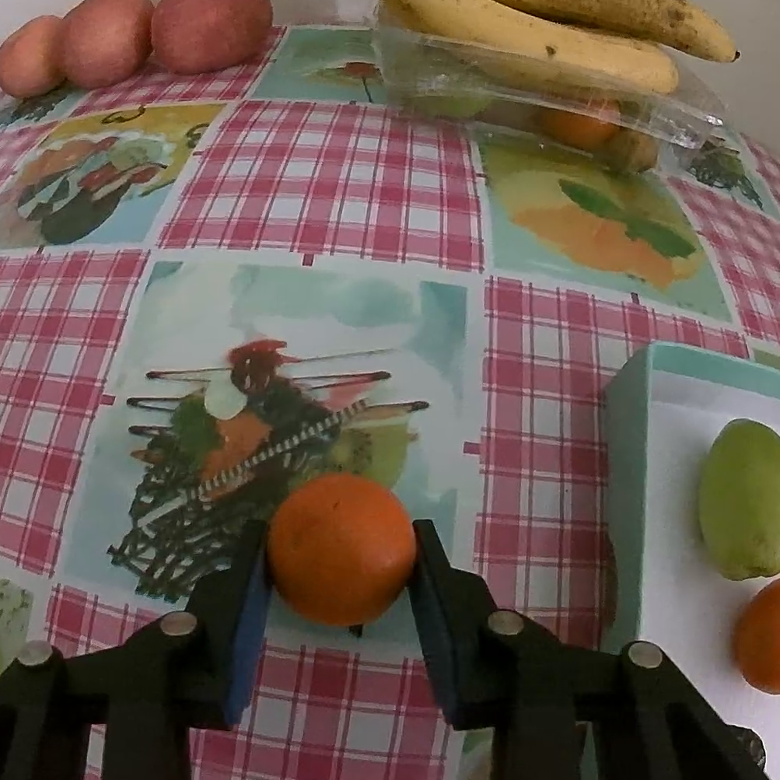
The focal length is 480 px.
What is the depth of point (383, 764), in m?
0.101
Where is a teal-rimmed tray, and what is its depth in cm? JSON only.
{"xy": [641, 376], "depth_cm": 11.0}
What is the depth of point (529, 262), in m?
0.157
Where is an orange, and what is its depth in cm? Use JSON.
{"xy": [341, 561], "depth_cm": 9.2}
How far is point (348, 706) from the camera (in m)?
0.108
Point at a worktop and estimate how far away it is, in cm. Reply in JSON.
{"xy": [322, 190], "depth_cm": 17.5}
